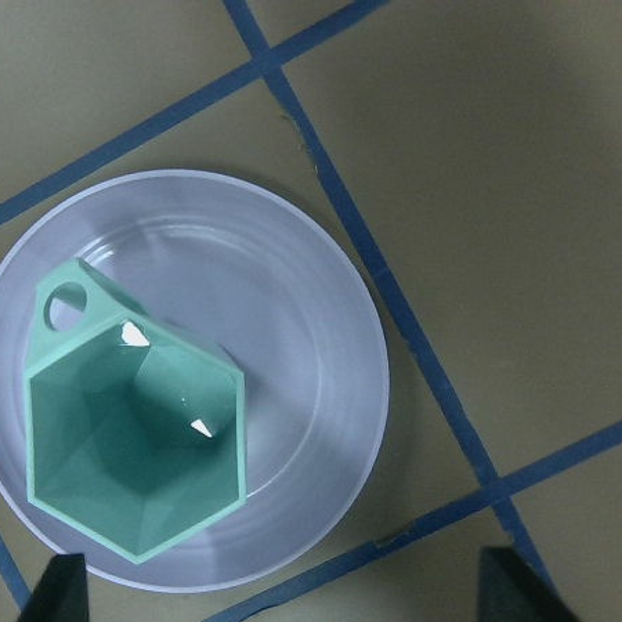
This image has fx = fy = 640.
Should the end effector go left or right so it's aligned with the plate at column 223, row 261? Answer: left
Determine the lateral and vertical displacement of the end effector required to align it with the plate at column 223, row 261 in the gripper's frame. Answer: left by 17 millimeters, then up by 75 millimeters
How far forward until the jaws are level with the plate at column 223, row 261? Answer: about 162 millimeters
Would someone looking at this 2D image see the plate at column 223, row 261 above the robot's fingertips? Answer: yes
